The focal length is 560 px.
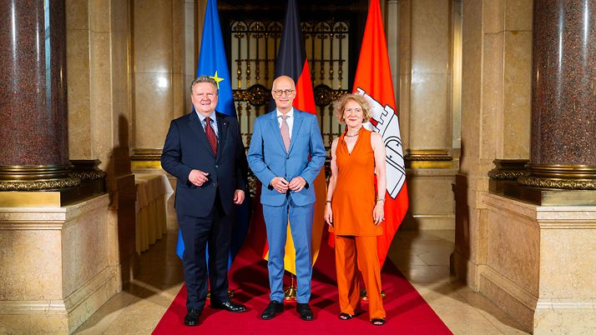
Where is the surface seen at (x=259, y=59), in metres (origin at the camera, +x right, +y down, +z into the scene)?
(-0.70, -1.95, 10.06)

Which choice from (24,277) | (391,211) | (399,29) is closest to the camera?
(24,277)

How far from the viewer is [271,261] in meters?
4.39

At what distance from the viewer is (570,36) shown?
13.8 feet

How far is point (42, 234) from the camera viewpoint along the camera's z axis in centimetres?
407

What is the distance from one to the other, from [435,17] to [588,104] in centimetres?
538

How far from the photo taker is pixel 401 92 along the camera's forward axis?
921 cm

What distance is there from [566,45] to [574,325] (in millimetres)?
2092

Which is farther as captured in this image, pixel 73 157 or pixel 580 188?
pixel 73 157

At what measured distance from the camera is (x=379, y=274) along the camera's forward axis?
13.9 feet

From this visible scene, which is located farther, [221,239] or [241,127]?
[241,127]

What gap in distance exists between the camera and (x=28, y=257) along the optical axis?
4059mm

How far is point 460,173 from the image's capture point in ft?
19.1

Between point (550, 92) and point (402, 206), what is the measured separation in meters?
1.61

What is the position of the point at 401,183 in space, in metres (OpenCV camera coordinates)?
(0.95, 0.15, 5.11)

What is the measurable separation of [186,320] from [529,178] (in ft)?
9.59

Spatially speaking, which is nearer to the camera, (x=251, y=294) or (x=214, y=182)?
(x=214, y=182)

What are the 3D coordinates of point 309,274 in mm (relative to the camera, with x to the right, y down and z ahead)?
(88, 841, 4363)

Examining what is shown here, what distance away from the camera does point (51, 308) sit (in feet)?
13.4

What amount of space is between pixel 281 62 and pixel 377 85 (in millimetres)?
920

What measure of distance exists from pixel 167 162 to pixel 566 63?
312cm

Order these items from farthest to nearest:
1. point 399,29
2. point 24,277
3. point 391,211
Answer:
point 399,29 > point 391,211 > point 24,277

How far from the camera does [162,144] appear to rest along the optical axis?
9.11 meters
